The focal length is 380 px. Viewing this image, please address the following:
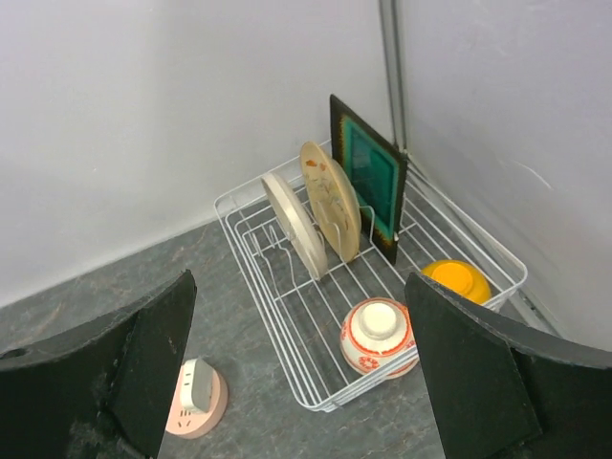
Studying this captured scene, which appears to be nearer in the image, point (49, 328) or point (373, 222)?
point (373, 222)

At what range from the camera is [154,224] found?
0.807 meters

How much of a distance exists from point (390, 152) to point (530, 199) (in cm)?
19.1

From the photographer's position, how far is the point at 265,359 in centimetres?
57.3

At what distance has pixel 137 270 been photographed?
772mm

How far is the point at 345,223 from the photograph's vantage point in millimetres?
587

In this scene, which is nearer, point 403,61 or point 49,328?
point 403,61

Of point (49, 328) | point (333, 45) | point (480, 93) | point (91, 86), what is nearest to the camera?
point (480, 93)

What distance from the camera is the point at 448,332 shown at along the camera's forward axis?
0.104 metres

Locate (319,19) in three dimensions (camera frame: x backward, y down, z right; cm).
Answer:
(-62.3, -35.4, 2.6)

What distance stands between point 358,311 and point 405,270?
143 millimetres

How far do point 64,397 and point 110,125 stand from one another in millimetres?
672

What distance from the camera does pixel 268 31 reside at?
24.09 inches

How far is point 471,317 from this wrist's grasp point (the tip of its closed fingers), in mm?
70

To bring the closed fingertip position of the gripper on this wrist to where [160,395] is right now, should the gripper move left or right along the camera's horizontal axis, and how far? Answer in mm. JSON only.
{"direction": "left", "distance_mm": 43}

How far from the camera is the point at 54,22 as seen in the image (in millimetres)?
523

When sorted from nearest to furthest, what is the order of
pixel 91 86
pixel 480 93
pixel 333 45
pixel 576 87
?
1. pixel 576 87
2. pixel 480 93
3. pixel 91 86
4. pixel 333 45

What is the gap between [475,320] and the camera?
0.306 ft

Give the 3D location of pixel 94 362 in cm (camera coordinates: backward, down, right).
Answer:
(-8.1, 2.9, -4.6)

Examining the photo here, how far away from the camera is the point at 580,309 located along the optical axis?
46.3 centimetres

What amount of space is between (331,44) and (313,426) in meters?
0.612

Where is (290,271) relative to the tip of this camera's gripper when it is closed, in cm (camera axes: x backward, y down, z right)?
(-51.7, 5.1, -2.3)

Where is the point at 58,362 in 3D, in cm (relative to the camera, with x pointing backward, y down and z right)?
(-7.1, 2.5, -4.7)

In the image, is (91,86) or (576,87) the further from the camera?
(91,86)

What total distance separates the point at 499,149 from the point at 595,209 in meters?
0.153

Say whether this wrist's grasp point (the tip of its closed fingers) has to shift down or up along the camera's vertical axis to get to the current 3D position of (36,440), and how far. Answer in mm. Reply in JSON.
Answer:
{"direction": "down", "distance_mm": 16}

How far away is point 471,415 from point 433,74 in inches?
24.08
